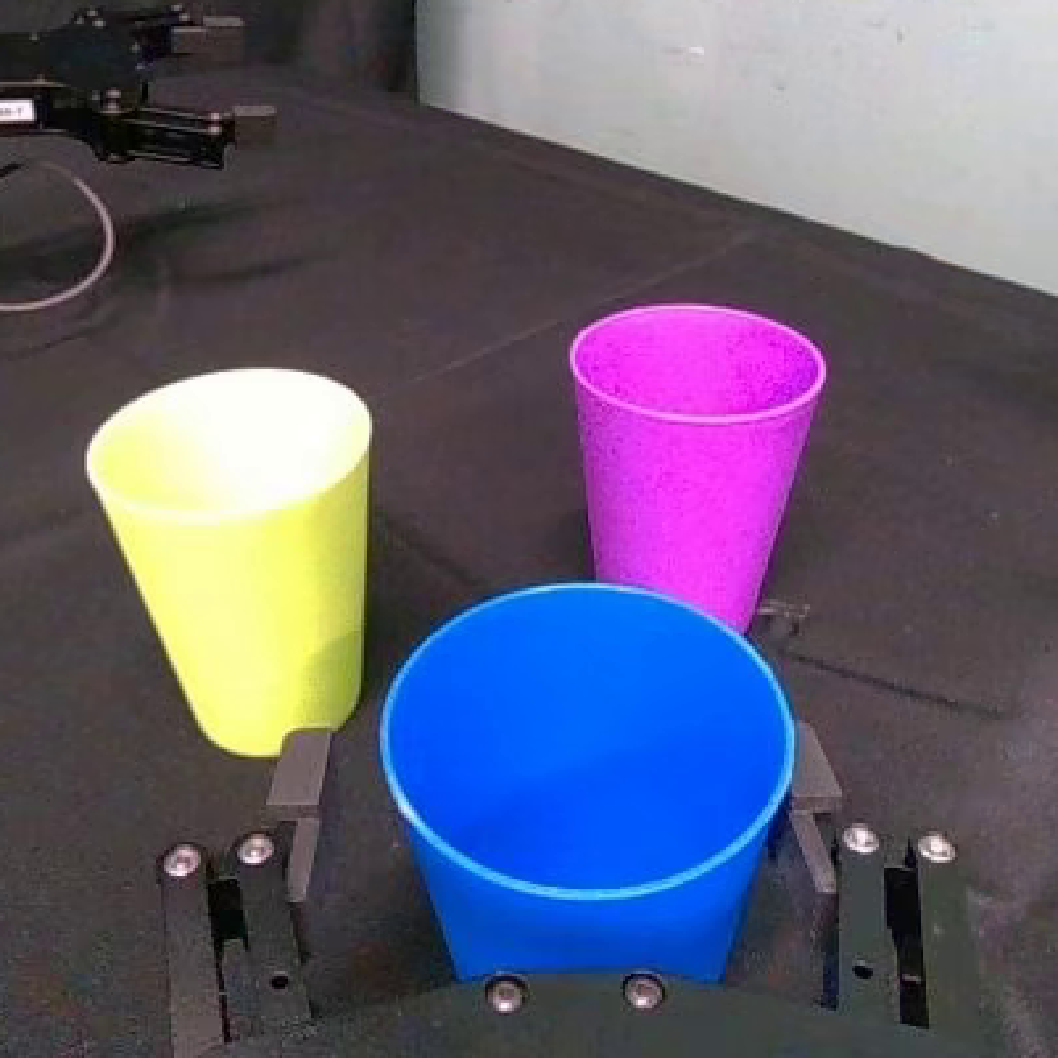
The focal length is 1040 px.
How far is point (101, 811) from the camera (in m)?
0.247
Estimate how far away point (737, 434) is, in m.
0.237
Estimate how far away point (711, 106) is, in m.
0.920
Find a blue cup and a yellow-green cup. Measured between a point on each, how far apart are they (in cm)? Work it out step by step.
Blue cup: at (587, 742), depth ≈ 19.1 cm
Yellow-green cup: at (228, 476), depth ≈ 26.4 cm
Offset across the image ≈ 9.6 cm
Depth offset = 26.4 - 19.1 = 7.3 cm
Straight-line distance = sqrt(offset across the image^2 + depth offset^2) = sqrt(9.6^2 + 7.3^2) = 12.1 cm
